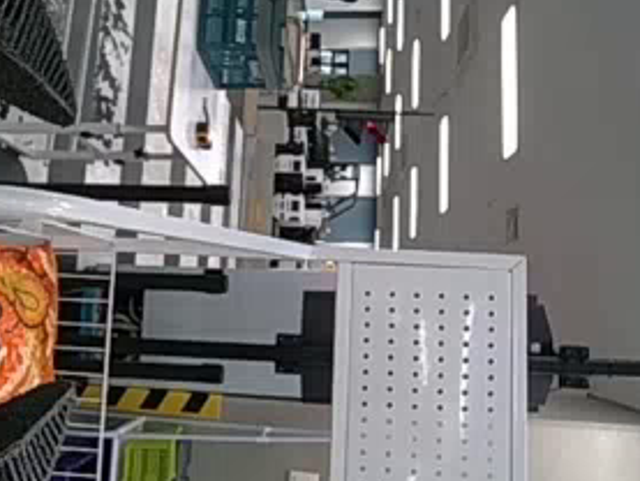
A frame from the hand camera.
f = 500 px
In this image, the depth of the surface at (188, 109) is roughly 158.2 cm.
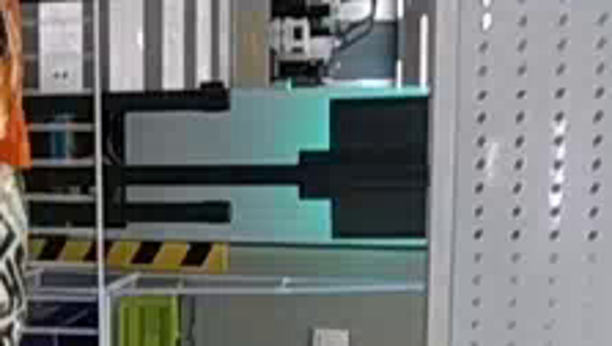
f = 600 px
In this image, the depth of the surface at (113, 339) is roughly 178.2 cm.
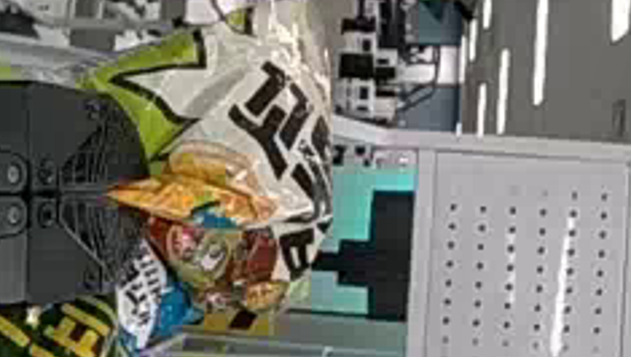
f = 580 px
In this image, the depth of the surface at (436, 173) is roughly 49.5 cm.
